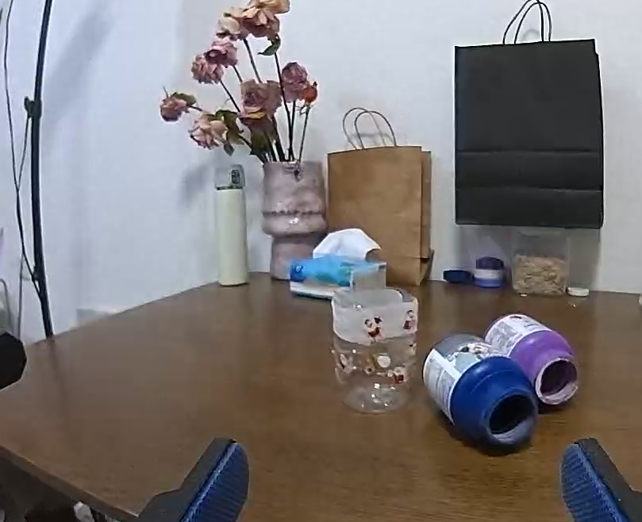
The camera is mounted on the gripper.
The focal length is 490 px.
How much deeper does pixel x=559, y=189 sit in the image than pixel x=120, y=404? A rough figure will do. Spell it out. -> Thirty centimetres.
What distance is pixel x=231, y=383 from the camera at? A rough figure will do. Spell it out. -> Forty-five centimetres.
Tell me if pixel x=176, y=169 is farther away than pixel x=65, y=347. (Y/N) -> Y.
how far is pixel x=627, y=65 from pixel x=166, y=174 in real life
A rough figure will do. Spell it out. -> One hundred ten centimetres.
What's the distance between pixel x=231, y=383 and pixel x=559, y=189? A rough figure will do. Spell it out. -> Fifty-eight centimetres.
how far pixel x=120, y=404 from pixel x=176, y=169
A rough figure will do. Spell it out. -> Ninety-one centimetres.
how about pixel x=166, y=174, is it farther than 60 centimetres from the camera
(Y/N) -> Y.
